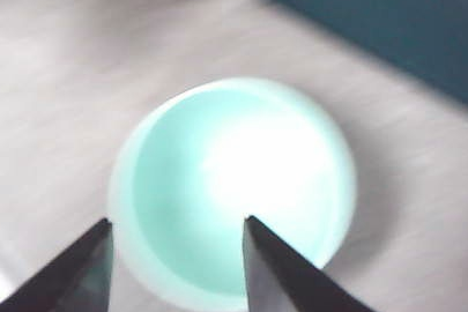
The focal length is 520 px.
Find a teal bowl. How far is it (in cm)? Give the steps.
Position in the image: (237, 148)
Edges: (121, 253), (339, 130)
Size in the image = √((339 - 121)² + (253 - 130)²) = 250 px
Actual size ≈ 15.5 cm
Depth = focal length × actual size / size in the image = 520 × 15.5 / 250 = 32.2 cm
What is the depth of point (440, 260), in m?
0.273
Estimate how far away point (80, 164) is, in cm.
36.2
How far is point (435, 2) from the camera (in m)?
0.323
